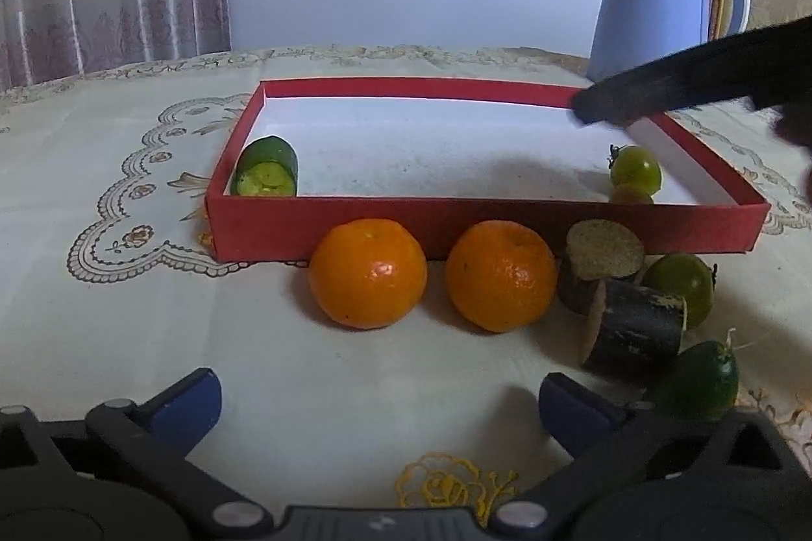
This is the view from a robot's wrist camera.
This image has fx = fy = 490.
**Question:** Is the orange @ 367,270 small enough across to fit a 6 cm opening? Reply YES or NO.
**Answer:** YES

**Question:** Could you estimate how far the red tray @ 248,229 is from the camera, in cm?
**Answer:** 20.5 cm

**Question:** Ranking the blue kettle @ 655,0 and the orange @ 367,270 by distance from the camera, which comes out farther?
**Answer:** The blue kettle

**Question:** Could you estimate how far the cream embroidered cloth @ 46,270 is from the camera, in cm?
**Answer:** 20.4 cm

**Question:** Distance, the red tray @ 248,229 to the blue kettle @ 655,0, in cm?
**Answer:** 54.7 cm

